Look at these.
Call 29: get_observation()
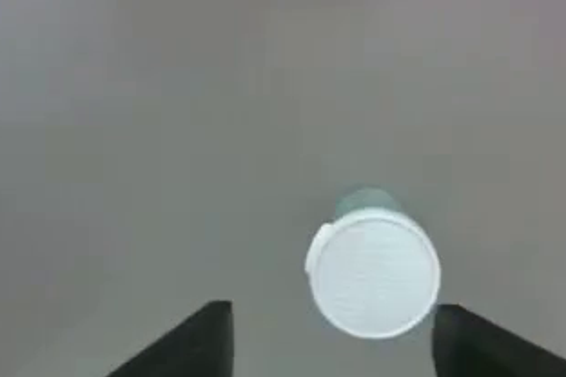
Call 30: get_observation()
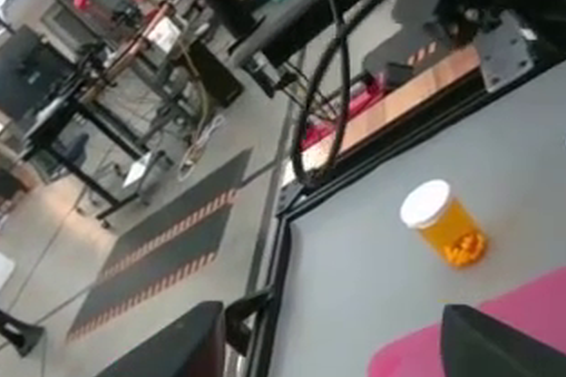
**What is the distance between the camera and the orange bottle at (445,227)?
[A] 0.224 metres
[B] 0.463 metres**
B

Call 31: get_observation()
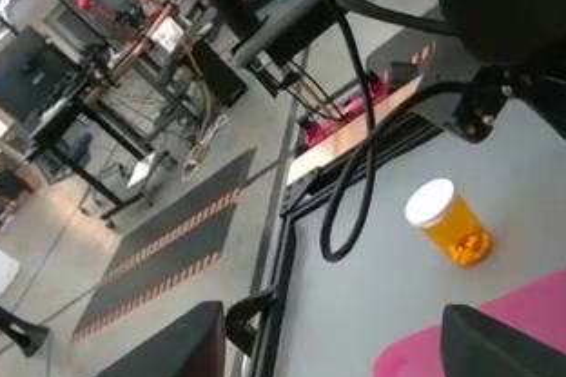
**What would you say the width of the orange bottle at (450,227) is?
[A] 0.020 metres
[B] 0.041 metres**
B

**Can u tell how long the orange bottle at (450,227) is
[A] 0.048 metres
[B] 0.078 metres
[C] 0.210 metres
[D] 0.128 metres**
B

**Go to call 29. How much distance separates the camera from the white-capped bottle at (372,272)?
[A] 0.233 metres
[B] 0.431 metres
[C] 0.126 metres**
C

